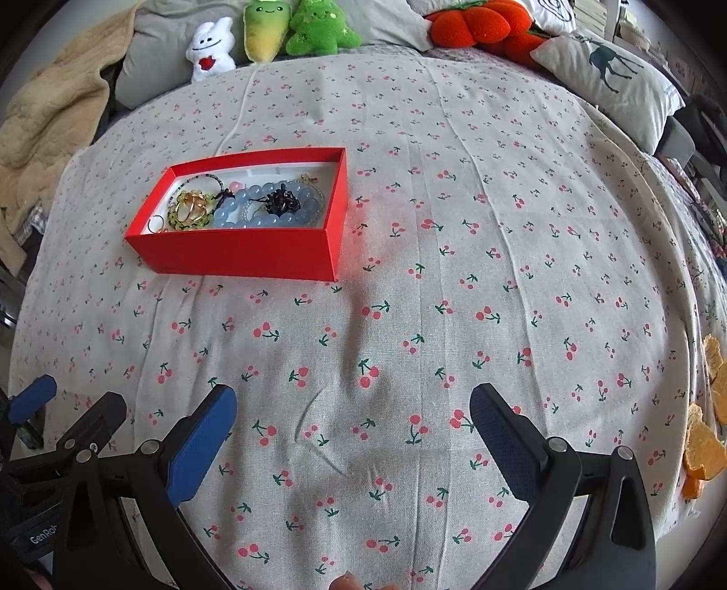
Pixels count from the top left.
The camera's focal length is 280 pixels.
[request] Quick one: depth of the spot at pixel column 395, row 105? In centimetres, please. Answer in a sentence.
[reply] Measured from the camera, the spot at pixel column 395, row 105 is 31.2 centimetres away.
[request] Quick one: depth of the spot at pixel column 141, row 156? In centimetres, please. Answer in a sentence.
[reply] Measured from the camera, the spot at pixel column 141, row 156 is 31.6 centimetres away.
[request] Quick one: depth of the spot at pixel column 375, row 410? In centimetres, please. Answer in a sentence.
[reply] Measured from the camera, the spot at pixel column 375, row 410 is 15.7 centimetres away.
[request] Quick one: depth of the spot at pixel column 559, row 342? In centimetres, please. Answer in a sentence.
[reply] Measured from the camera, the spot at pixel column 559, row 342 is 16.7 centimetres away.
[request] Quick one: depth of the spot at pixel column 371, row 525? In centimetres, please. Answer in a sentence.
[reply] Measured from the camera, the spot at pixel column 371, row 525 is 12.2 centimetres away.
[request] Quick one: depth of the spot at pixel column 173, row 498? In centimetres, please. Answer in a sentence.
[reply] Measured from the camera, the spot at pixel column 173, row 498 is 5.1 centimetres away.
